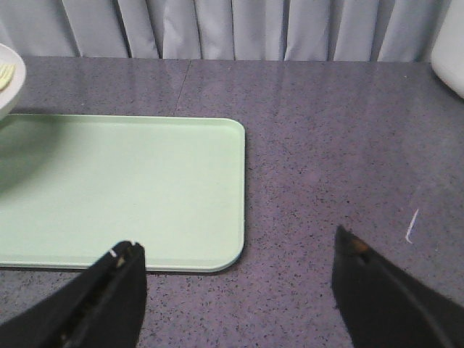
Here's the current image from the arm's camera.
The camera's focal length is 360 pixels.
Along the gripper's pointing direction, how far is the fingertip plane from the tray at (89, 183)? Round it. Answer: 30 centimetres.
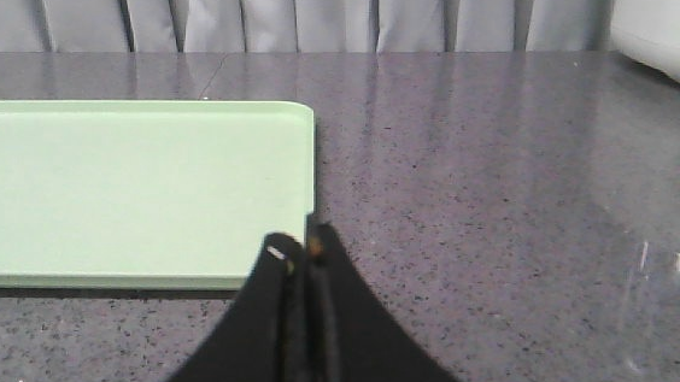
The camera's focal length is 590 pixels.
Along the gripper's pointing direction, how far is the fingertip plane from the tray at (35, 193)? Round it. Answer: 24 centimetres.
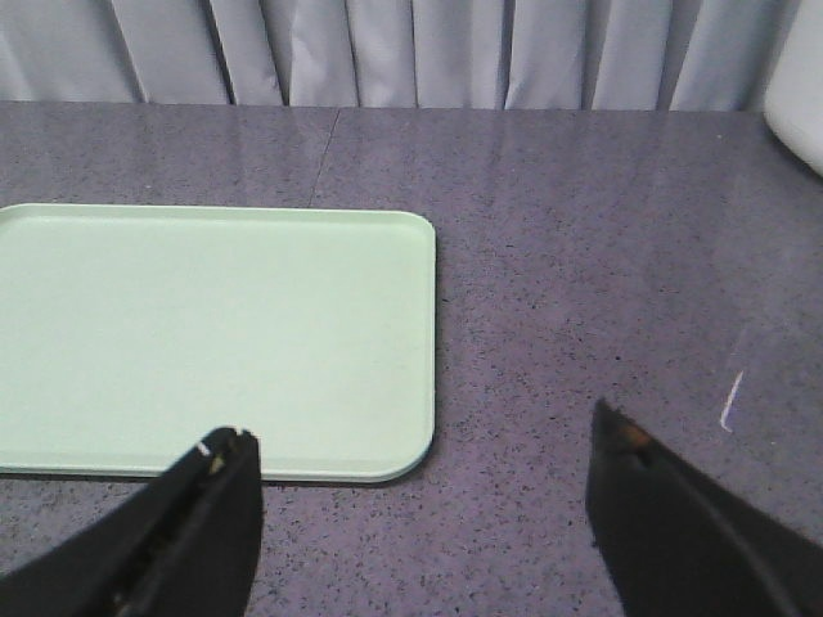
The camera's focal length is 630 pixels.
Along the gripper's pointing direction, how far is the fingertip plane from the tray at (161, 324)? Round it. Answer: 30 centimetres.
